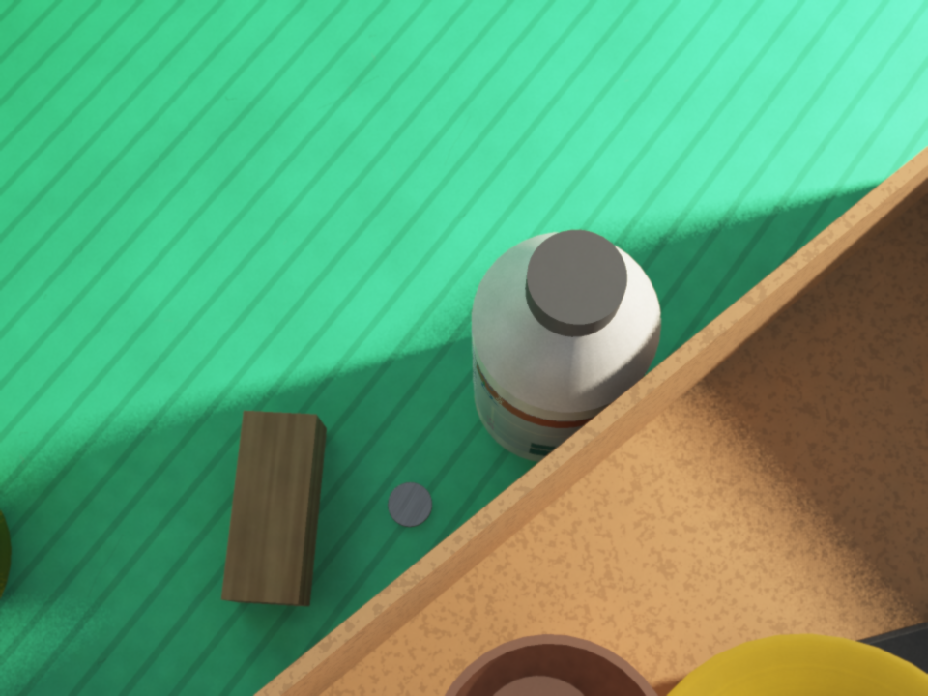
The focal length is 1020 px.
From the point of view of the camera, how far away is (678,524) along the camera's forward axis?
0.419 metres

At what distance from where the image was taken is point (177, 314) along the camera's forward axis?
1.480 ft

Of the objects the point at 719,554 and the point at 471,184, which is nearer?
the point at 719,554

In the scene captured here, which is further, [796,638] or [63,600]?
[63,600]

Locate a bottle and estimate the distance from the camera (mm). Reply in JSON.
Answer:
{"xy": [559, 337], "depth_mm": 317}

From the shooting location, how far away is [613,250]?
30.6cm

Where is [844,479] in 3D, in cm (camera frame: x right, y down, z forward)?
(15.7, 5.4, 42.3)

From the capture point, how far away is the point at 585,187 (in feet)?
1.525

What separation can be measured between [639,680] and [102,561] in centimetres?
22.6

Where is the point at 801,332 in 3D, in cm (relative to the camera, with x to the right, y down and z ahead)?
(14.5, -0.7, 44.1)

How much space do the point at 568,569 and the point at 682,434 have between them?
0.074 m

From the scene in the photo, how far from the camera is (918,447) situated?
42.6 cm

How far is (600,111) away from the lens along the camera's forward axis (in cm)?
47.5

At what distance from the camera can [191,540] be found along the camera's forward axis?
0.424 metres

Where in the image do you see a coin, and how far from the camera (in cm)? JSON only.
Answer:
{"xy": [410, 505], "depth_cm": 42.4}

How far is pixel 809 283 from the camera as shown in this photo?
41.0 cm

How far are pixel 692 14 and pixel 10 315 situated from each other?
344mm

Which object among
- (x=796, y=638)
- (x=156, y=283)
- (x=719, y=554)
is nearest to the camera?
(x=796, y=638)

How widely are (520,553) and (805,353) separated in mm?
149
